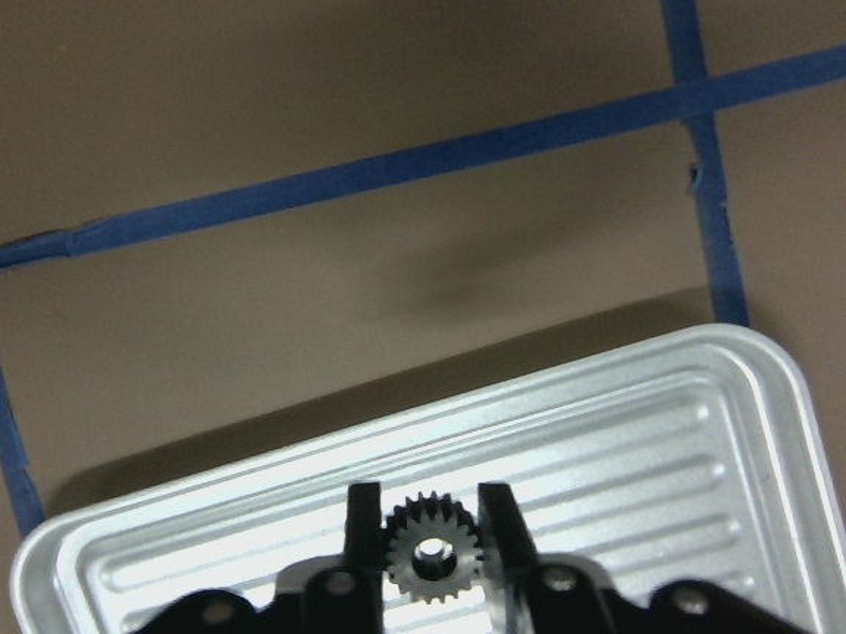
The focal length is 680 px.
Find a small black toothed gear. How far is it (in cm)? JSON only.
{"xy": [436, 574], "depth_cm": 13.6}
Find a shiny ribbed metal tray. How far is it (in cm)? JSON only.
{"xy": [664, 458], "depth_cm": 21.5}
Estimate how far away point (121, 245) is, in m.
0.22
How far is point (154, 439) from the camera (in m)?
0.23
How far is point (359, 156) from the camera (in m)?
0.21
